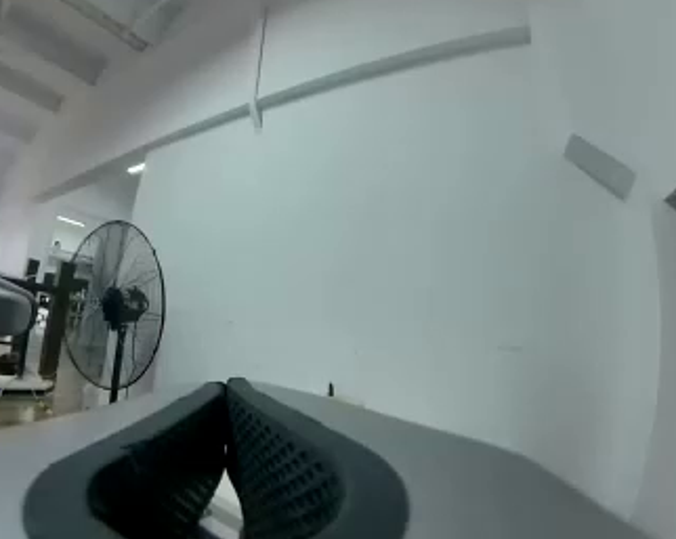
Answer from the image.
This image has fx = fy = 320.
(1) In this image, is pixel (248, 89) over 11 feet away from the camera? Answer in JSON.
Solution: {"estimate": false}
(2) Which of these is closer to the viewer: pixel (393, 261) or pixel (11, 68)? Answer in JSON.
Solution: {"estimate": "pixel (393, 261)"}
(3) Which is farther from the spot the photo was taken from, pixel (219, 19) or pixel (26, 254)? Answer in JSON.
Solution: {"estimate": "pixel (26, 254)"}
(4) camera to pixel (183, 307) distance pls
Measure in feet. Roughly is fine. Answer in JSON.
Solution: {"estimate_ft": 5}
